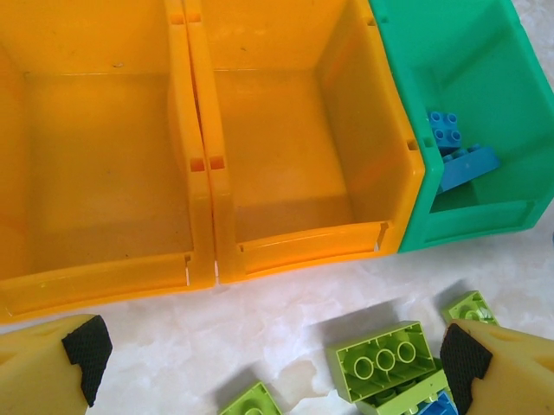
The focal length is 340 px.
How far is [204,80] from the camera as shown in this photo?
0.18 m

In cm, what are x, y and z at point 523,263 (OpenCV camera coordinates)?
(21.3, 4.5, 28.4)

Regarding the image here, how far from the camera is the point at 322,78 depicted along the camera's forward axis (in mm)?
282

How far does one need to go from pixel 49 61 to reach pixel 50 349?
0.23 meters

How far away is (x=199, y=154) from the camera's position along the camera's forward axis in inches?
6.59

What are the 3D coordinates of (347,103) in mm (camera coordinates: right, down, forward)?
(56, -79, 249)

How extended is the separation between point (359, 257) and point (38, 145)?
227 millimetres

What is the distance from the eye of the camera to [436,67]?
12.42 inches

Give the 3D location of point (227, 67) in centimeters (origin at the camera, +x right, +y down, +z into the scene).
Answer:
(-3.5, -11.4, 27.0)

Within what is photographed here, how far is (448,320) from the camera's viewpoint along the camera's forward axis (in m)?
0.25

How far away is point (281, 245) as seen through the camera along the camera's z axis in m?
0.20

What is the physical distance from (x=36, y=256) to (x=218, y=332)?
0.12 meters

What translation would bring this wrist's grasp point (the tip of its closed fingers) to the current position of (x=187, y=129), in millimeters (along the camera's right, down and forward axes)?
(-43, -75, 77)

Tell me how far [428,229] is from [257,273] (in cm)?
11.9

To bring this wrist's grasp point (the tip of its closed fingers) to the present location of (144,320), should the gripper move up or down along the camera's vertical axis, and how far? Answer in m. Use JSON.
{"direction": "down", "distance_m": 0.035}

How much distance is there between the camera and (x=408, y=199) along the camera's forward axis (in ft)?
0.67

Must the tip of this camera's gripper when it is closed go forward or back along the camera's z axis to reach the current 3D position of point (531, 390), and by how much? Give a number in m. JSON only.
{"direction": "back", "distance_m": 0.031}

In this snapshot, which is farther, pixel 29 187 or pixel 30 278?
pixel 29 187

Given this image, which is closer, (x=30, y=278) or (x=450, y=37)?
(x=30, y=278)

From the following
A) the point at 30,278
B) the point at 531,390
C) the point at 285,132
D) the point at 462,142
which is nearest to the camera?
the point at 531,390

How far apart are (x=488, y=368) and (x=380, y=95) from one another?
0.17 meters

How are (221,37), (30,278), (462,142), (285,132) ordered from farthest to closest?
1. (462,142)
2. (285,132)
3. (221,37)
4. (30,278)

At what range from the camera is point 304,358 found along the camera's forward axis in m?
0.23

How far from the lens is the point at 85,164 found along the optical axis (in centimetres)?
23.1

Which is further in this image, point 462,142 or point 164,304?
point 462,142

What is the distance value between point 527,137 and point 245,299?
0.23m

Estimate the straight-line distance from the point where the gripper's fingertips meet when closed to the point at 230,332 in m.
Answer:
0.14
